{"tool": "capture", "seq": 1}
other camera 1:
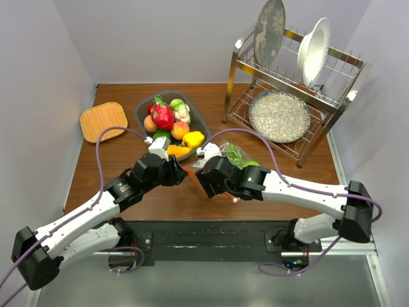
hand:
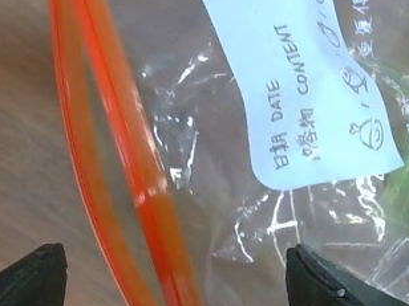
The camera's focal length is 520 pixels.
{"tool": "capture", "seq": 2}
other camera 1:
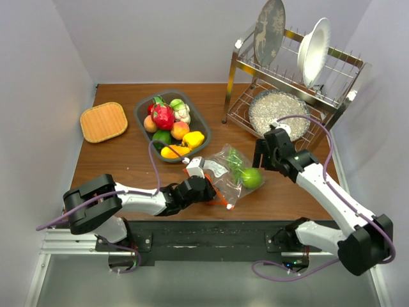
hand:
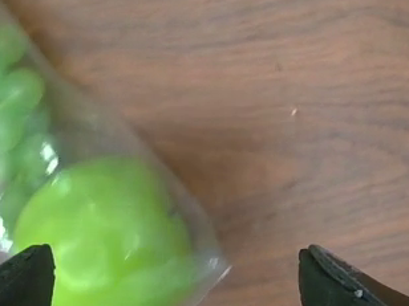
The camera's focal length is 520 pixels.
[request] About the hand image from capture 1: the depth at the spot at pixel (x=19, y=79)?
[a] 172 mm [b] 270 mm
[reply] b
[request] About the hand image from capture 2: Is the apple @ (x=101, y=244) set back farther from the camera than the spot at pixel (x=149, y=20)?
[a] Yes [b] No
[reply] b
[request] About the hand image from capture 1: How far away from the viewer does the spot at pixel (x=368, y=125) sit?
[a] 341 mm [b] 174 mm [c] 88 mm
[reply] b
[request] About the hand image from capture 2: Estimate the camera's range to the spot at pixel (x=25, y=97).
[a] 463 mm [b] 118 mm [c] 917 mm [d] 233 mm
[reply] d
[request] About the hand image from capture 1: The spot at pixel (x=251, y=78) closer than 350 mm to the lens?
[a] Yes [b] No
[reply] a
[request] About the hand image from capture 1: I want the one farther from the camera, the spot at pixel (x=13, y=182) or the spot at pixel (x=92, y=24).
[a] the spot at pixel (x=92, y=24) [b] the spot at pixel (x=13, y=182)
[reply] b
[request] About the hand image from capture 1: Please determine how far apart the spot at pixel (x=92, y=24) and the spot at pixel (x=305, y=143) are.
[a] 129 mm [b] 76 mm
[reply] b
